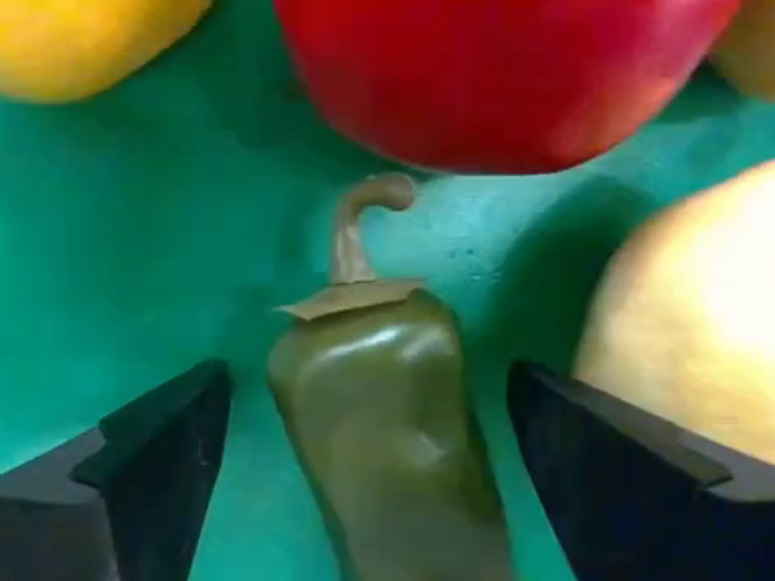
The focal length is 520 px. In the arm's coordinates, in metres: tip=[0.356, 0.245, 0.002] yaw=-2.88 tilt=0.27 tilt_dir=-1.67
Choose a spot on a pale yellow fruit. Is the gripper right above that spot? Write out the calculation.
Pale yellow fruit: pixel (720, 323)
Where the gripper would land: (376, 386)
Gap right in the picture ≈ 0.045 m
Gap up in the picture ≈ 0.018 m
Picture right, in the arm's axes = (cos(yaw), sin(yaw)) = (cos(-2.88), sin(-2.88)) = (-0.966, -0.259)
Picture up, in the arm's axes = (-sin(yaw), cos(yaw)) = (0.259, -0.966)
Move = gap right × picture right + gap up × picture up = 0.045 × (-0.966, -0.259) + 0.018 × (0.259, -0.966) = (-0.039, -0.029) m
New position = tip + move = (0.356, 0.245) + (-0.039, -0.029) = (0.317, 0.216) m
Length of the move = √((-0.039)² + (-0.029)²) = 0.049 m
Lined up (within 0.02 m)? 0.049 ≥ 0.02, so no
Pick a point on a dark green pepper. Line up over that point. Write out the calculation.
Dark green pepper: pixel (385, 423)
Where the gripper would land: (376, 386)
Gap right in the picture ≈ -0.003 m
Gap up in the picture ≈ 0.001 m
Picture right, in the arm's axes = (cos(yaw), sin(yaw)) = (cos(-2.88), sin(-2.88)) = (-0.966, -0.259)
Picture up, in the arm's axes = (-sin(yaw), cos(yaw)) = (0.259, -0.966)
Move = gap right × picture right + gap up × picture up = -0.003 × (-0.966, -0.259) + 0.001 × (0.259, -0.966) = (0.003, 0.000) m
New position = tip + move = (0.356, 0.245) + (0.003, 0.000) = (0.359, 0.245) m
Length of the move = √(0.003² + 0.000²) = 0.003 m
Lined up before moving (within 0.02 m)? 0.003 < 0.02, so yes
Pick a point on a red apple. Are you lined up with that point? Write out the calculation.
Red apple: pixel (502, 73)
Where the gripper would land: (376, 386)
Gap right in the picture ≈ 0.007 m
Gap up in the picture ≈ 0.050 m
Picture right, in the arm's axes = (cos(yaw), sin(yaw)) = (cos(-2.88), sin(-2.88)) = (-0.966, -0.259)
Picture up, in the arm's axes = (-sin(yaw), cos(yaw)) = (0.259, -0.966)
Move = gap right × picture right + gap up × picture up = 0.007 × (-0.966, -0.259) + 0.050 × (0.259, -0.966) = (0.006, -0.050) m
New position = tip + move = (0.356, 0.245) + (0.006, -0.050) = (0.362, 0.195) m
Length of the move = √(0.006² + (-0.050)²) = 0.050 m
Lined up (within 0.02 m)? 0.050 ≥ 0.02, so no
